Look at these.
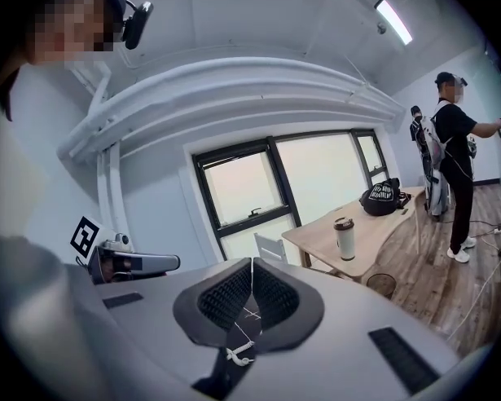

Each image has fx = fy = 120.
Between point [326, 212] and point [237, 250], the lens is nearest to point [237, 250].
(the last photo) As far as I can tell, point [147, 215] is 0.92 m from the camera.
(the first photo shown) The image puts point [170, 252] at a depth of 0.93 m.
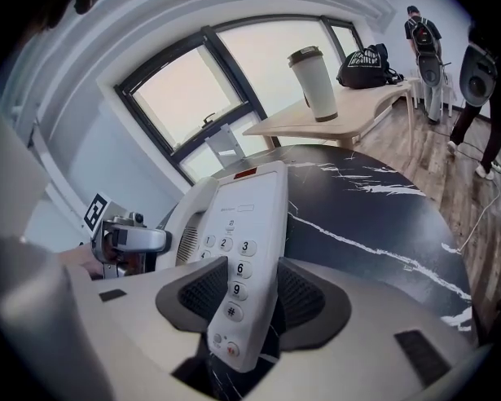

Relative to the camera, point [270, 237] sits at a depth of 0.10 m.
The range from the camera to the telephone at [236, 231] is 0.11 m.
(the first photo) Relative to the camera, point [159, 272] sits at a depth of 0.13 m.
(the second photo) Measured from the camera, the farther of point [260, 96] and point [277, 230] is point [260, 96].
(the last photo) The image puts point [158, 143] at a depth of 0.87 m.
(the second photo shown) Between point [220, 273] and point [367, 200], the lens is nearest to point [220, 273].
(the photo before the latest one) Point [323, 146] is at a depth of 1.62 m.
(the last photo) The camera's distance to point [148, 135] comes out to 0.81 m.
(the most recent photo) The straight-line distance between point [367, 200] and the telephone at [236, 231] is 0.16 m.
